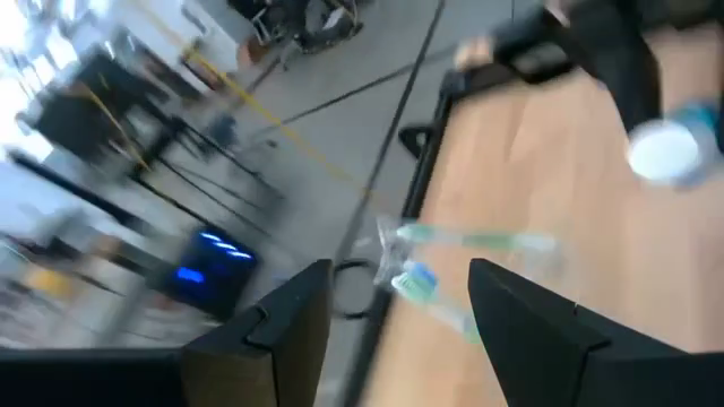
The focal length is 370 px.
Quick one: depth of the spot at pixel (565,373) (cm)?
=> Approx. 6 centimeters
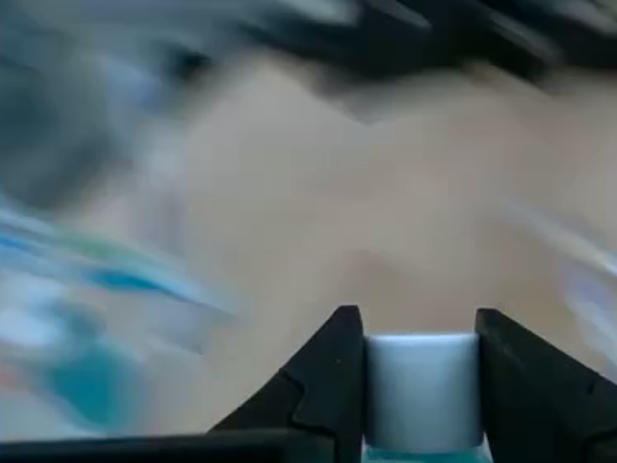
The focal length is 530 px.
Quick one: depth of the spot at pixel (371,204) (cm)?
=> Approx. 44 centimeters
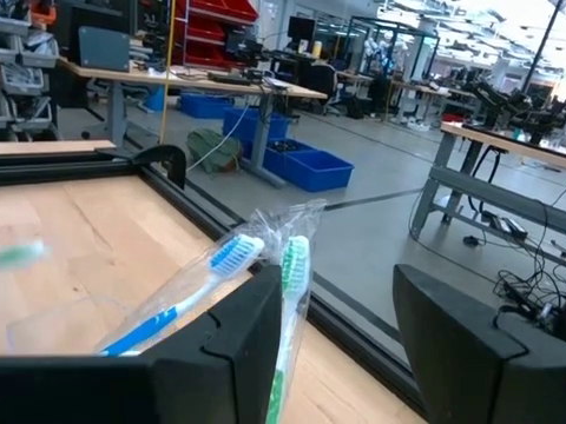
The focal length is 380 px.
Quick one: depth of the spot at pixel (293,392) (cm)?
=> Approx. 30 centimeters
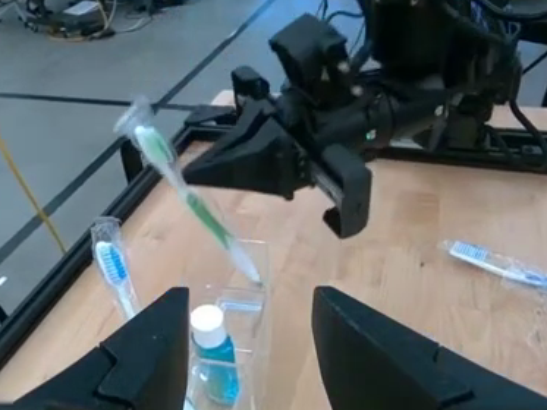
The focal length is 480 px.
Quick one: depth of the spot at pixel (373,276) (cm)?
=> Approx. 47 centimeters
